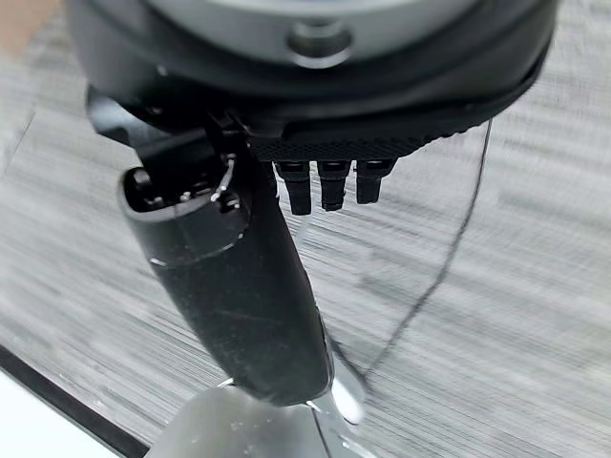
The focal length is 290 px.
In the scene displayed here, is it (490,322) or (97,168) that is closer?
(490,322)

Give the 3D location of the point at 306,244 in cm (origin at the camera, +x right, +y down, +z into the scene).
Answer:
(0.4, 1.3, 58.2)

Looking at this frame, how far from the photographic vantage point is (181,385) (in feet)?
1.953

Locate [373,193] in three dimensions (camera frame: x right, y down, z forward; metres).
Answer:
(0.035, -0.023, 0.146)

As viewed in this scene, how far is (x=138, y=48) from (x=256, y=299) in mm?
57

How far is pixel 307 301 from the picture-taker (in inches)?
3.61

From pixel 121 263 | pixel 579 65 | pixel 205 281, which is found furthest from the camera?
pixel 121 263

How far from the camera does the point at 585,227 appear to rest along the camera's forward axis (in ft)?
1.592

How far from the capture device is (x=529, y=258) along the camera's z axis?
50.0 centimetres

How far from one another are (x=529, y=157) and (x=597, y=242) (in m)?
0.179

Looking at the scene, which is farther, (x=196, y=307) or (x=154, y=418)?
(x=154, y=418)

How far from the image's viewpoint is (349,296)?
552 mm

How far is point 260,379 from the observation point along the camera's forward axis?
9.5 cm

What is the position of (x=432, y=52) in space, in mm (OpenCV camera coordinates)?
(21, -30, 47)

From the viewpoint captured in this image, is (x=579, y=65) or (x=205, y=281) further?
(x=579, y=65)

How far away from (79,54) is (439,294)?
1.859 ft

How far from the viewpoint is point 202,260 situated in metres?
0.068

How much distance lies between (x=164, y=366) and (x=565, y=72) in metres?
0.951

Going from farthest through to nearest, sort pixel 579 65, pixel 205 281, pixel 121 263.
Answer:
pixel 121 263, pixel 579 65, pixel 205 281

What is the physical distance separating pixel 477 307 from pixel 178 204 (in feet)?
1.871

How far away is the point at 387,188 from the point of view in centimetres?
55.9

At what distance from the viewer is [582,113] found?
1.632 ft
